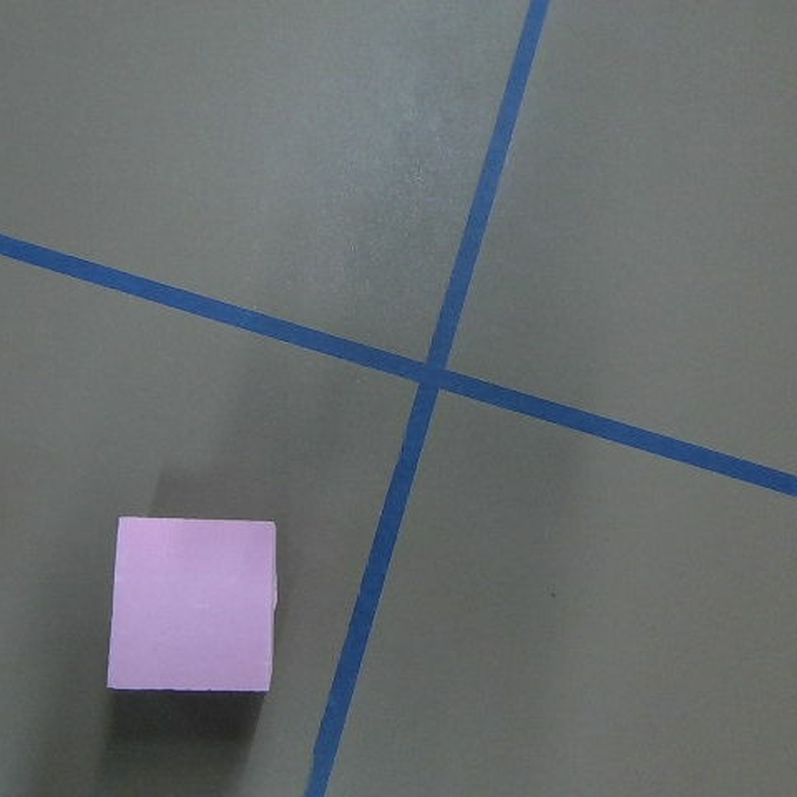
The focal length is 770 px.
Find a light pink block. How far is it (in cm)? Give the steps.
Pixel: (193, 580)
Edges: (190, 690), (194, 521)
Apparent size = sqrt((194 - 190)^2 + (690 - 521)^2) = 169 px
Actual size: about 6.2 cm
Distance = focal length * actual size / apparent size = 770 * 6.2 / 169 = 28.2 cm
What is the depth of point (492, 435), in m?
0.372
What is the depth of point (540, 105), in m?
0.409
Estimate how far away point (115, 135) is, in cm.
39.7
